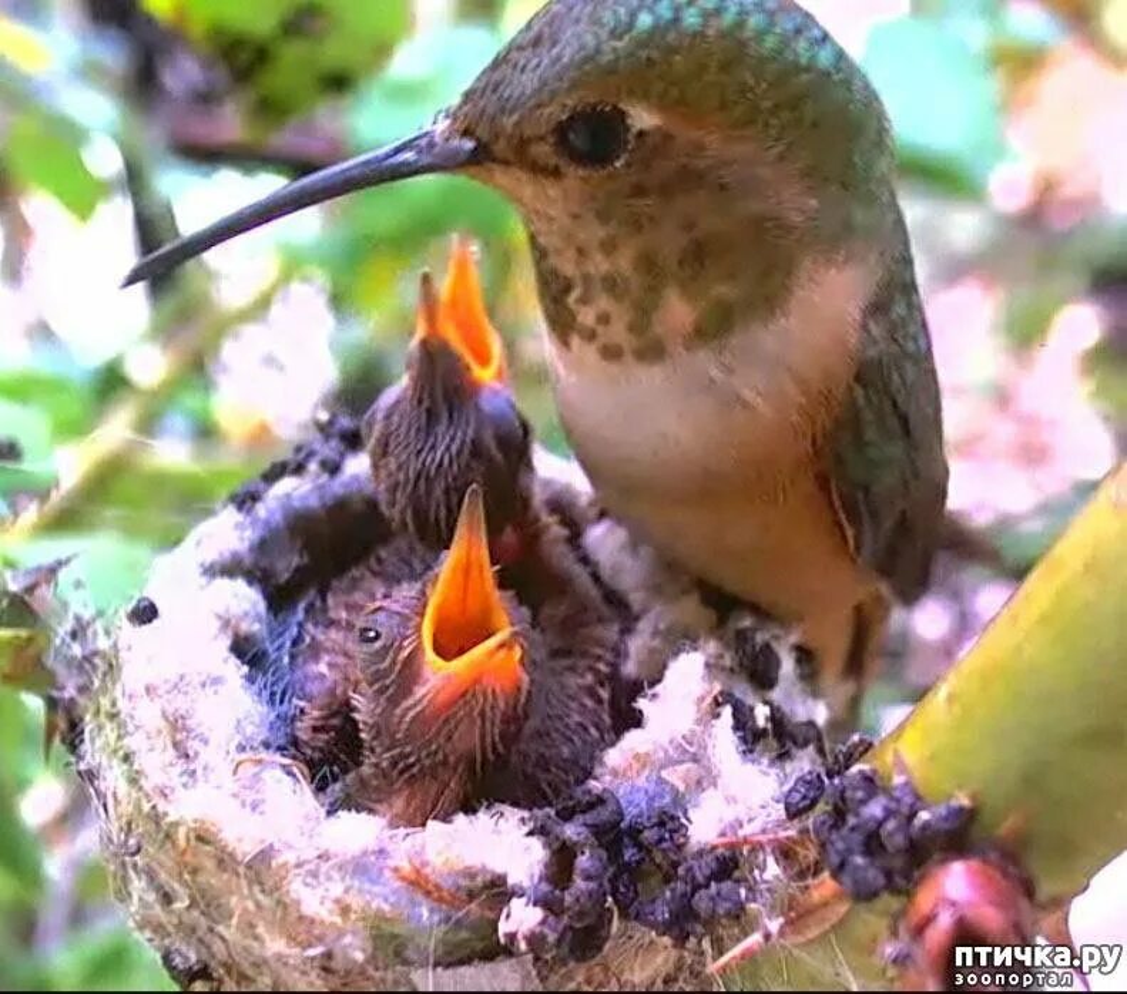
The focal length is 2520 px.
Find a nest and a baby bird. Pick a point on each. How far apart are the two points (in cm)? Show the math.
Nest: pixel (465, 872), depth ~ 10.8 cm
Baby bird: pixel (458, 678), depth ~ 12.2 cm
Gap in the image plane ~ 0.7 cm
Depth gap = 12.2 - 10.8 = 1.4 cm
Total distance = sqrt(gap in the image plane**2 + depth gap**2) = sqrt(0.7**2 + 1.4**2) = 1.6 cm
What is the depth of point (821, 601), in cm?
14.3
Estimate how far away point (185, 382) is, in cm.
16.8
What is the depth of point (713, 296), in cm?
12.9
